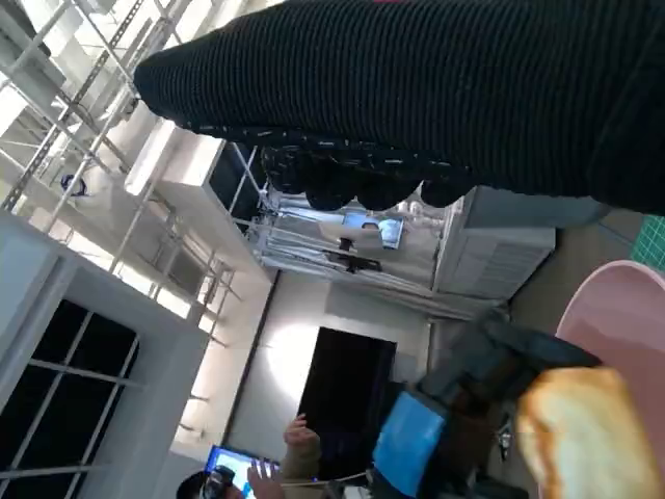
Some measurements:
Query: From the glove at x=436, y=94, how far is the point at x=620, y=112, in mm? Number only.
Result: 35
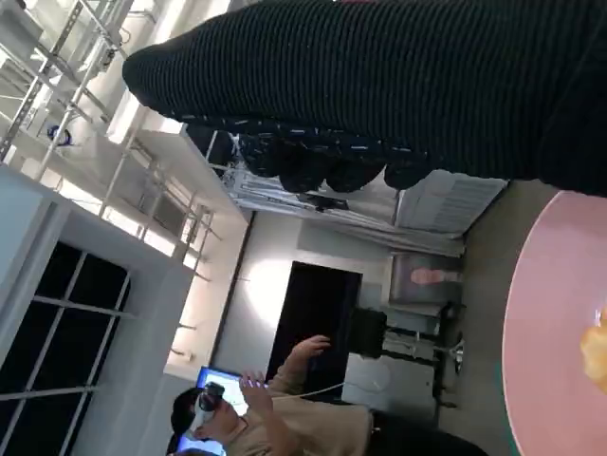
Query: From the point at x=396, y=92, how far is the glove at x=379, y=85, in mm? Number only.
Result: 4
